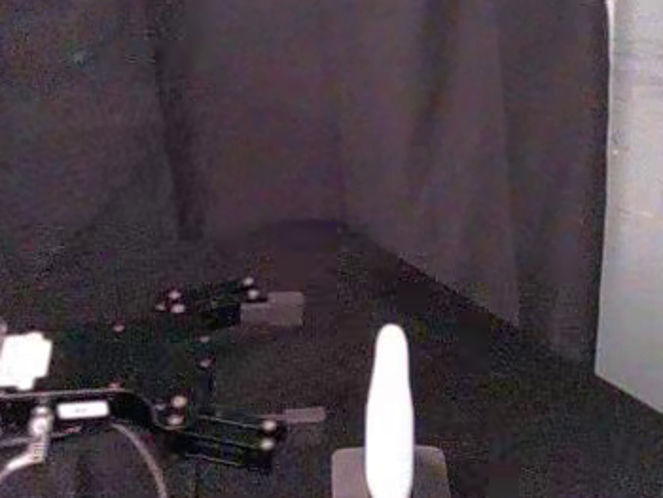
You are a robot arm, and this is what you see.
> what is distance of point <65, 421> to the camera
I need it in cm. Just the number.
35.8
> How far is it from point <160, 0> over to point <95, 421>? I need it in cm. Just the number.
51.0
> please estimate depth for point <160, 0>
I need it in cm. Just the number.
74.5
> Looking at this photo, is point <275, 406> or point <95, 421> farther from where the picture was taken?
point <275, 406>
